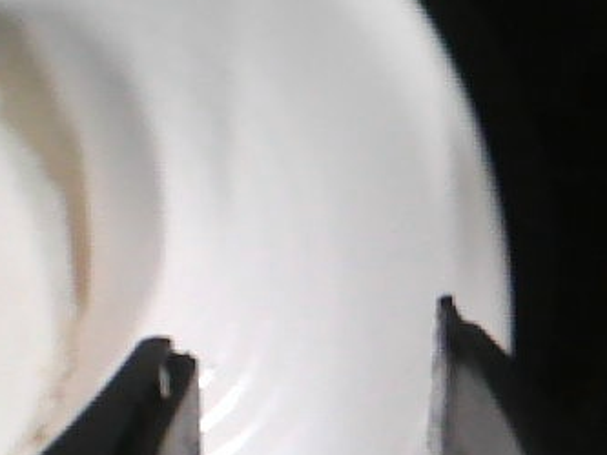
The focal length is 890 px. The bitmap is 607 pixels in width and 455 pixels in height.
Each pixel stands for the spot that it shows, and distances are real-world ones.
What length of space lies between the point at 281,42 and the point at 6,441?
0.345ft

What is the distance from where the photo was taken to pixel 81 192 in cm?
18.1

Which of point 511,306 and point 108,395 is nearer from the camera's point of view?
point 108,395

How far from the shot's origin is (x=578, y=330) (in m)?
0.151

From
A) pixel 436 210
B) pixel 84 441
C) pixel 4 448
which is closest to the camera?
pixel 84 441

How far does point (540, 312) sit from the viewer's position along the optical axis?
154 mm

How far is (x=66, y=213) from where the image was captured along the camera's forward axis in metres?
0.183

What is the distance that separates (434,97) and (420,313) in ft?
0.121

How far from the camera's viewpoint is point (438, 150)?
0.481ft

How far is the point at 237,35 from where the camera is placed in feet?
0.524

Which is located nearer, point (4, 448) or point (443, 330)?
point (443, 330)

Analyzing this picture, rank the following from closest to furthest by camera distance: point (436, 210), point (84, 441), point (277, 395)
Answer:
point (84, 441)
point (436, 210)
point (277, 395)

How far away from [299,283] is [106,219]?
4.4cm

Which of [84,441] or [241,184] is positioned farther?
[241,184]

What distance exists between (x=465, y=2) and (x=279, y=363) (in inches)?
2.89

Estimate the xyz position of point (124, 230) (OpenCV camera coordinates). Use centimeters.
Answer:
(-3.6, 0.0, 17.8)

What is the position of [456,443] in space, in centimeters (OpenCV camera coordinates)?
(1.7, 2.4, 10.4)

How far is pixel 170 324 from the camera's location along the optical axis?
177 mm

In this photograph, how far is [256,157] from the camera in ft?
0.538

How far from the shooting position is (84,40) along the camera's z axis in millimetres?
176

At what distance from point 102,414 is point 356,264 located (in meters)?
0.078

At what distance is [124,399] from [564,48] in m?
0.096

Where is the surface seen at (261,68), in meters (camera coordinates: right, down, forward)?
(-0.008, -0.029, 0.160)
